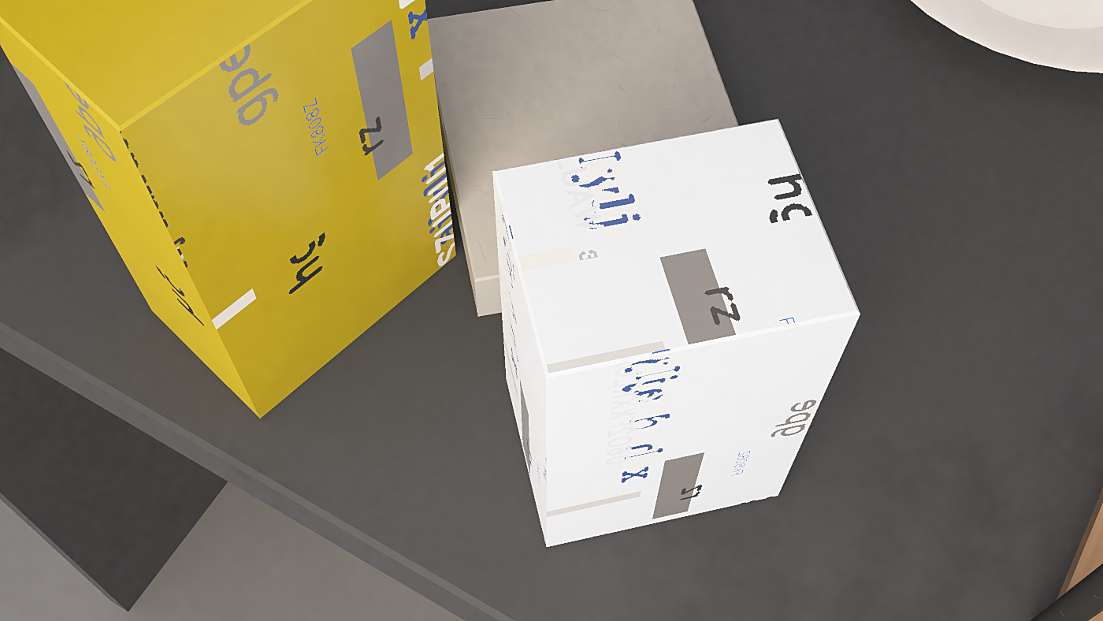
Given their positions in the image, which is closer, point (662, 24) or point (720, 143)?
point (720, 143)

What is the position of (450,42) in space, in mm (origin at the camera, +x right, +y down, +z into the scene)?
(-39, -104, 459)

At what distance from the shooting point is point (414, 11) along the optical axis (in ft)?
1.071

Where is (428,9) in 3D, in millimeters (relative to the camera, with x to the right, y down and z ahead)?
(-52, -128, 502)

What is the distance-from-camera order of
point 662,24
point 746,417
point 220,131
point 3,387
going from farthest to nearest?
point 3,387 → point 662,24 → point 746,417 → point 220,131

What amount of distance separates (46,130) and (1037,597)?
1.313 ft

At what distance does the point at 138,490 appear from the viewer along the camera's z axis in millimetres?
958

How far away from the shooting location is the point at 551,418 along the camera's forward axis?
298 mm

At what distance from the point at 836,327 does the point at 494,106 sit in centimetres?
19.4

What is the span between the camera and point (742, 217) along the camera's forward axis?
301 mm

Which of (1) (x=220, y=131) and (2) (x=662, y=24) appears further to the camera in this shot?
(2) (x=662, y=24)

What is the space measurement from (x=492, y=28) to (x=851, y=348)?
7.25 inches

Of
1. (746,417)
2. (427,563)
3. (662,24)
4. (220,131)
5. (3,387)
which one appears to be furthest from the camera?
(3,387)

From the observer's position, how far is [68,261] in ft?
1.435

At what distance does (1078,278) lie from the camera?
435 millimetres

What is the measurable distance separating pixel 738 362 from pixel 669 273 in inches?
1.12

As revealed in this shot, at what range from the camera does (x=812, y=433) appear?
40.3 cm

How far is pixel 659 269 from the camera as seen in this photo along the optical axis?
0.961 feet

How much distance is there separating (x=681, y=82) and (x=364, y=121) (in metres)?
0.153

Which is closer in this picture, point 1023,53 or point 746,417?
point 746,417

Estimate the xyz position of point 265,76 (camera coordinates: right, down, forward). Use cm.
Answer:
(-7.2, -5.9, 29.7)

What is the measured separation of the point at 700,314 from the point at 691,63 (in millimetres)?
193

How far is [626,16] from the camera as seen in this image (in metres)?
0.466
